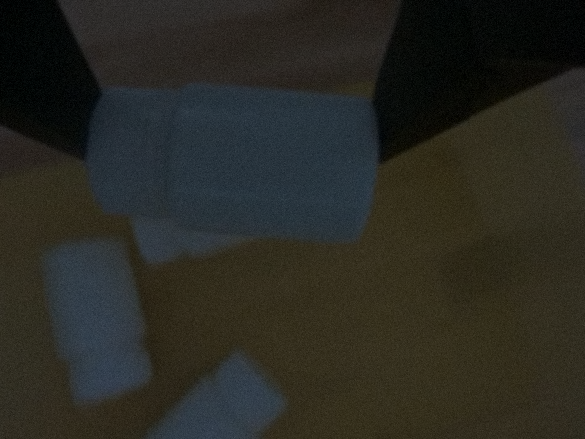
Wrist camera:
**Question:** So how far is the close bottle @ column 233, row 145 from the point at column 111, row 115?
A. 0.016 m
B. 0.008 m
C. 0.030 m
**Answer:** C. 0.030 m

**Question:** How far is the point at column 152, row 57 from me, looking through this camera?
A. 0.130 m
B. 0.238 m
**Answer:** B. 0.238 m

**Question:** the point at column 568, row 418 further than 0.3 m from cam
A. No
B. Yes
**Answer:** A. No

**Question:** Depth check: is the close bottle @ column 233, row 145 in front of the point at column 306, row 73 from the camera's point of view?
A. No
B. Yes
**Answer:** B. Yes

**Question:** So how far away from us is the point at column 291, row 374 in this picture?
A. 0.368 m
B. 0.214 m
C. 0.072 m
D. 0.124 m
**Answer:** B. 0.214 m

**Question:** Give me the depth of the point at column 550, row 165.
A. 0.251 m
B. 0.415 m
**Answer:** A. 0.251 m

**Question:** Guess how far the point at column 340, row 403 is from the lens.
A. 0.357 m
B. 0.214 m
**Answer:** B. 0.214 m

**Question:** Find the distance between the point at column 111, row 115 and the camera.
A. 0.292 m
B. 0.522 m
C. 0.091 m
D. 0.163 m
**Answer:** C. 0.091 m

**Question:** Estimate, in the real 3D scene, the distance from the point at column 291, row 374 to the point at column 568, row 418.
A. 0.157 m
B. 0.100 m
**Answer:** A. 0.157 m

